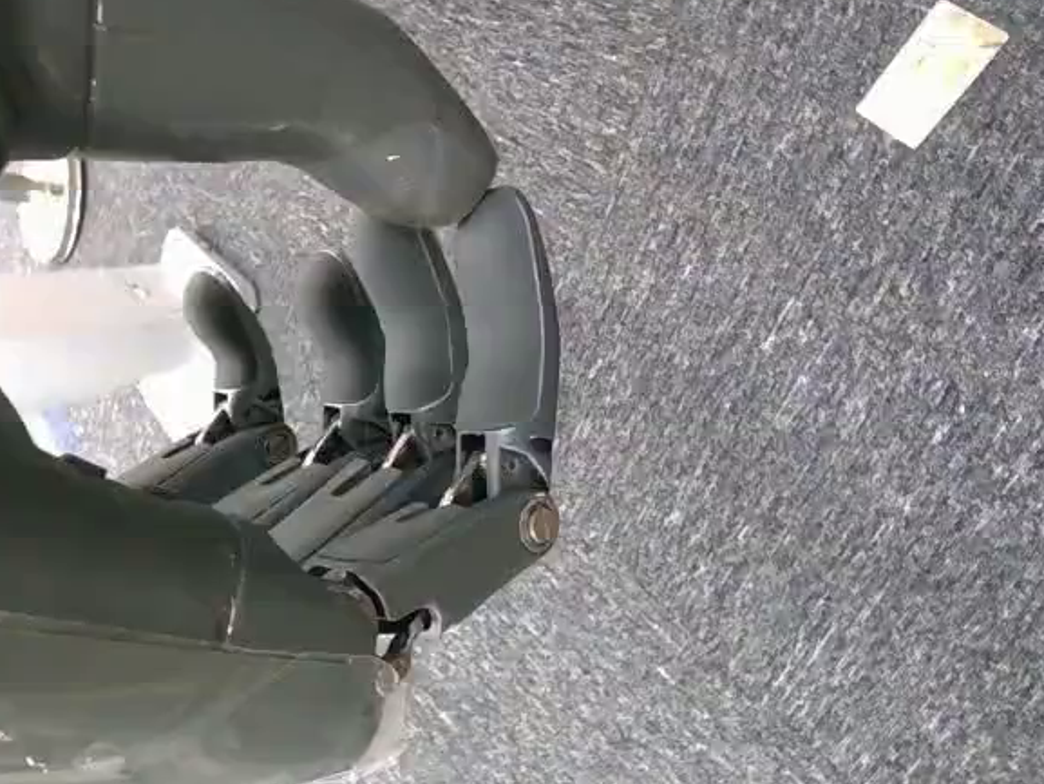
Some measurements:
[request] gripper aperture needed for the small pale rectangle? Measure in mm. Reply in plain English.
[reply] The real-world width of the small pale rectangle is close to 54 millimeters.
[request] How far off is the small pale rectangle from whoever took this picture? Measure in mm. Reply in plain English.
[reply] The range from the camera to the small pale rectangle is 547 millimeters.
